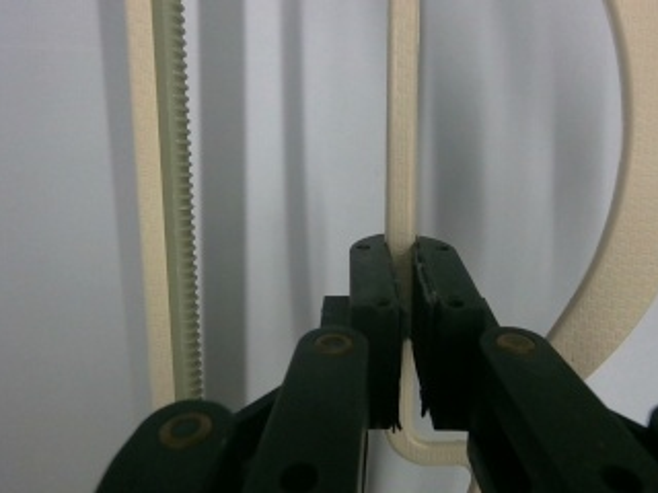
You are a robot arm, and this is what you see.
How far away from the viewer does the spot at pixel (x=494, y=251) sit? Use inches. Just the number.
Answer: 5.9
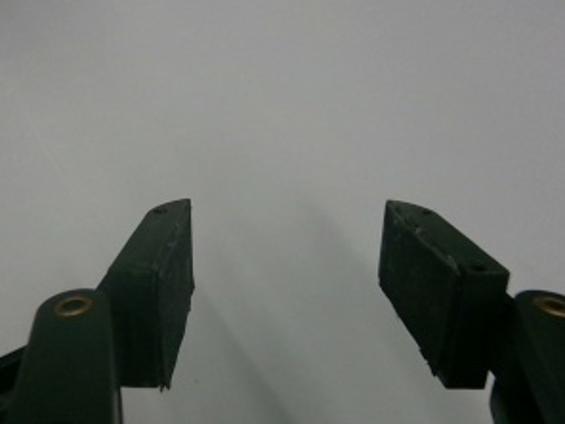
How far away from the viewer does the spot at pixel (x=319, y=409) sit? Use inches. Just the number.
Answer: 5.9
